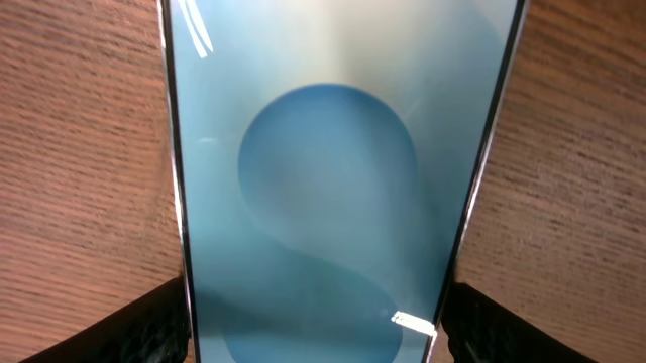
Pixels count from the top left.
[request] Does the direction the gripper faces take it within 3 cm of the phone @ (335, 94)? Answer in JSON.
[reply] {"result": false}
